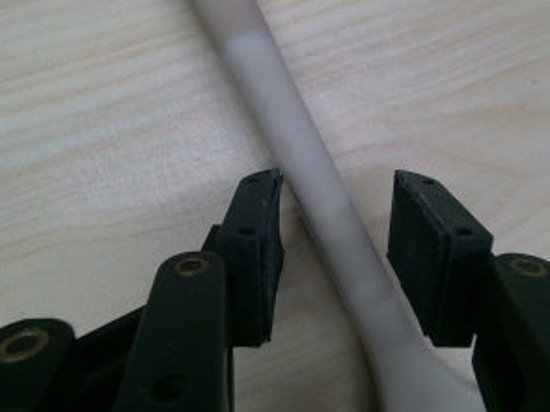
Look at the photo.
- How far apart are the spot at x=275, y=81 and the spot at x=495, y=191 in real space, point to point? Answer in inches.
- 2.8 inches
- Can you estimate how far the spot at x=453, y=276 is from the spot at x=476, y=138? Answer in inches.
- 2.5 inches
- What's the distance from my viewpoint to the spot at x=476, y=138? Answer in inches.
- 4.7 inches
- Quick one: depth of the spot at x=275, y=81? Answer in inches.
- 4.2 inches
